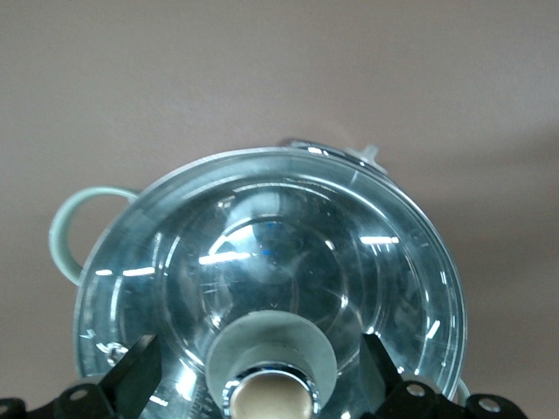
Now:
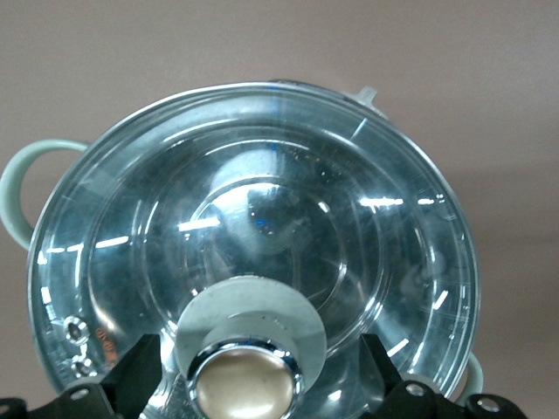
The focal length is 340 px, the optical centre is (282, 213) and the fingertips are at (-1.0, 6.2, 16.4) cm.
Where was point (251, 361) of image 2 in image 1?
[277, 384]
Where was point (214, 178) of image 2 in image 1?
[229, 217]
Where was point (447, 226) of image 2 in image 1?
[437, 262]
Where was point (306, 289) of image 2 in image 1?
[310, 317]
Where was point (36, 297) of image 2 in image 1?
[81, 325]
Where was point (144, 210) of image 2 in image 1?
[168, 246]
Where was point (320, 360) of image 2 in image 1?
[332, 383]
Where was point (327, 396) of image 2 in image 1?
[336, 417]
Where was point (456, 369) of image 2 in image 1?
[448, 392]
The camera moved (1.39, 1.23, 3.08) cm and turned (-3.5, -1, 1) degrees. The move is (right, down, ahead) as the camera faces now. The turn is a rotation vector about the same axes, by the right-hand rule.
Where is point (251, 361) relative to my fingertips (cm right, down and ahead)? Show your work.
Match in image 1: (277, 384)
Lens distortion: small
With the camera's turn undone = (277, 384) rotated by (3.5, 1, -1) degrees = (286, 359)
Parallax in x = 286 - 251 = 35 px
Pixels from centre = 286 - 282 = 4 px
Depth = (focal length * move right - pixels from centre * move ahead) / parallax = (340 * 1.39 - 4 * 3.08) / 35 = (472.6 - 12.32) / 35 = 460.28 / 35 = 13.2 cm
Right of the camera = (x - centre x) * depth / focal length = (251 - 282) * 13.2 / 340 = -1.2 cm
Down from the camera = (y - centre y) * depth / focal length = (361 - 213) * 13.2 / 340 = 5.7 cm
From the fingertips = (right, down, depth) - fingertips = (-1.2, 5.7, 13.2) - (-1.0, 6.2, 16.4) = (-0.2, -0.5, -3.2) cm
Would the fingertips close on that exact spot? maybe
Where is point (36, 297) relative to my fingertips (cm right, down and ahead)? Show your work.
Match in image 1: (81, 325)
Lens distortion: small
With the camera's turn undone = (81, 325) rotated by (3.5, 1, -1) degrees = (94, 305)
Parallax in x = 94 - 36 = 58 px
Pixels from centre = 94 - 282 = -188 px
Depth = (focal length * move right - pixels from centre * move ahead) / parallax = (340 * 1.39 - (-188) * 3.08) / 58 = (472.6 - (-579.04)) / 58 = 1051.64 / 58 = 18.1 cm
Right of the camera ~ -13.3 cm
Down from the camera ~ 4.5 cm
From the fingertips = (right, down, depth) - fingertips = (-13.3, 4.5, 18.1) - (-1.0, 6.2, 16.4) = (-12.3, -1.7, 1.7) cm
Would the fingertips close on that exact spot? no
